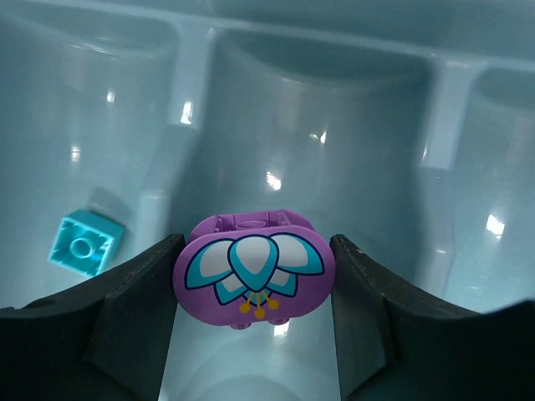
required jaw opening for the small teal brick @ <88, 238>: 35mm
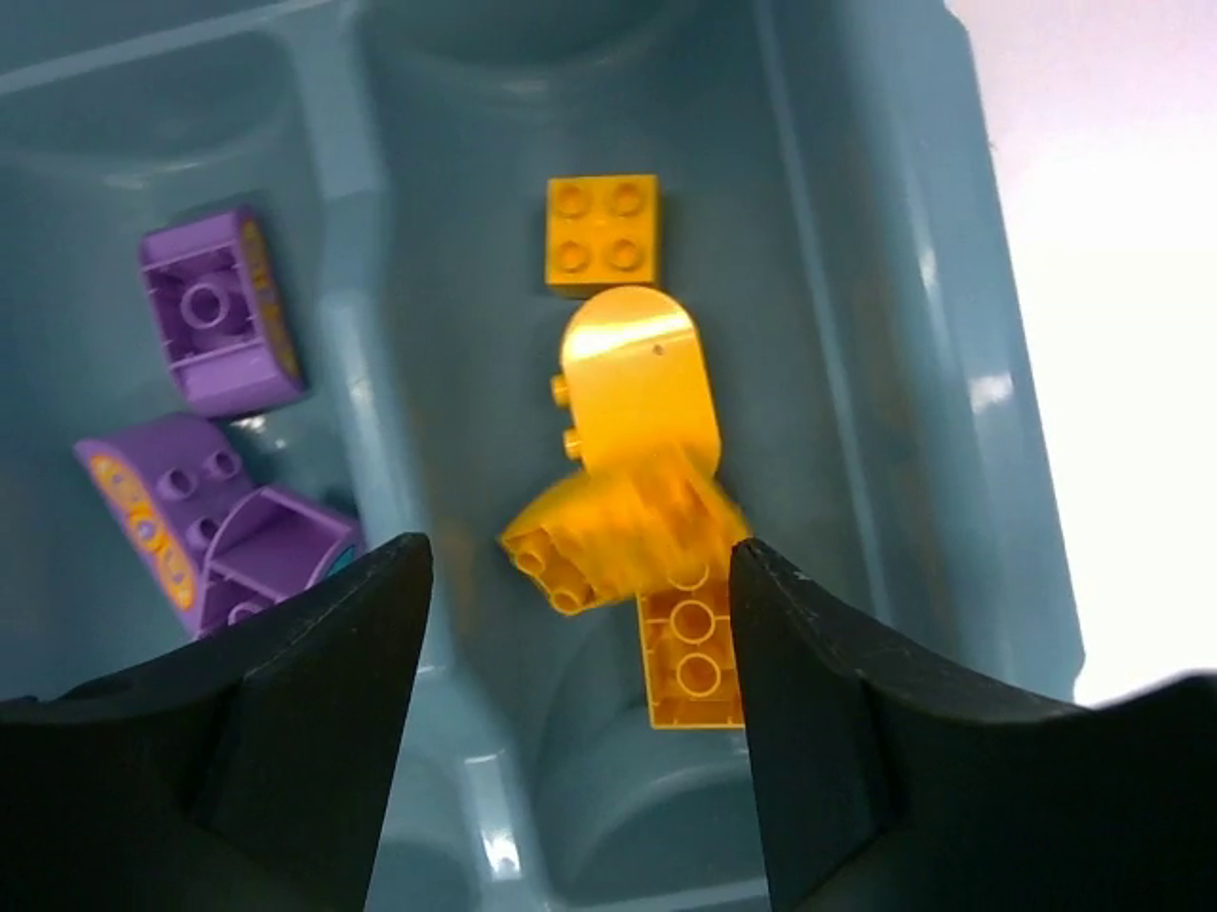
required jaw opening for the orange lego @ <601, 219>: 31mm
